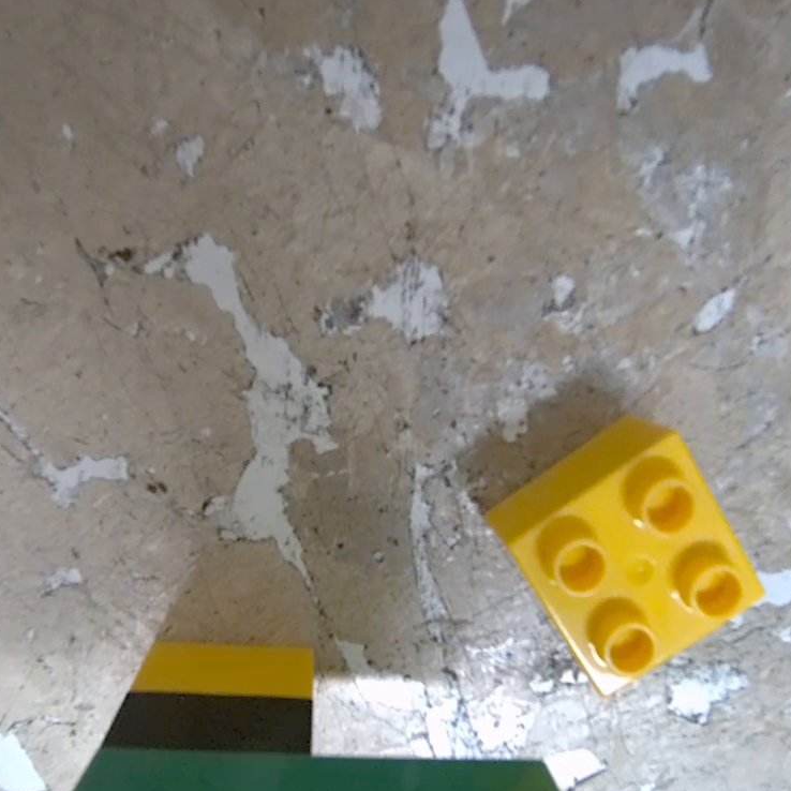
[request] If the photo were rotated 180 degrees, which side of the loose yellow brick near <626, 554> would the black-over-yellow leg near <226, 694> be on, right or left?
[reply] Right.
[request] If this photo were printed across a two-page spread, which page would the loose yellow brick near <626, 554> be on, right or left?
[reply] Right.
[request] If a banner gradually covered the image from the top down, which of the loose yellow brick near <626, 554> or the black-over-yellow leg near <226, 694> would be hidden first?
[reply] The loose yellow brick.
